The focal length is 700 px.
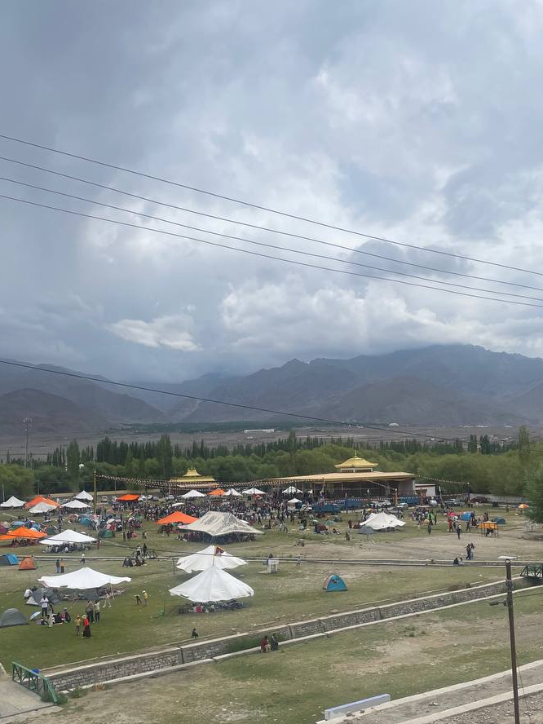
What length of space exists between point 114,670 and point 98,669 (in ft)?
1.67

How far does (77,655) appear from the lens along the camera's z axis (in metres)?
23.0

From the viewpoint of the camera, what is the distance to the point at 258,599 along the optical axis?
30890 millimetres

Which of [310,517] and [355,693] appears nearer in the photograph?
[355,693]

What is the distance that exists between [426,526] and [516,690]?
147ft

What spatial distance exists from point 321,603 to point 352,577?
21.6 ft

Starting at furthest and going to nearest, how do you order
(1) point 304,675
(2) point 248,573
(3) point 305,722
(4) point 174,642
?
(2) point 248,573 → (4) point 174,642 → (1) point 304,675 → (3) point 305,722

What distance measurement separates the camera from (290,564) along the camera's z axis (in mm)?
40139

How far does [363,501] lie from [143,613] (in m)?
49.6

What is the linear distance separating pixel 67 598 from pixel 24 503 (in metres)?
48.3

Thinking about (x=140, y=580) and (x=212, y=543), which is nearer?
(x=140, y=580)

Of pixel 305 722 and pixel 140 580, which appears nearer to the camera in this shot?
pixel 305 722

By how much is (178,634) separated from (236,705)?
781cm

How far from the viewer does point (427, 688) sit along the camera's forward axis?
18.3 meters

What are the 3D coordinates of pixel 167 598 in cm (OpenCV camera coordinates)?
(-479, 1096, 3169)

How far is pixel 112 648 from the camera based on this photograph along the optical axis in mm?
23765

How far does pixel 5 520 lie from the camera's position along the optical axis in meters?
65.9

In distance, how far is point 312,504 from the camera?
71.7 m

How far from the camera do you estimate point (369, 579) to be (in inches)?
1371

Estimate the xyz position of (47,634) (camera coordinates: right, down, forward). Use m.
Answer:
(-8.50, 10.43, 26.06)

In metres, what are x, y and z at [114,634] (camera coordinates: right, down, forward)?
(-5.91, 10.33, 25.81)

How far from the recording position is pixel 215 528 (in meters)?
46.7

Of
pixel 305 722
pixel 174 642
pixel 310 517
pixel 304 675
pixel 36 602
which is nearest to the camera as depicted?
pixel 305 722
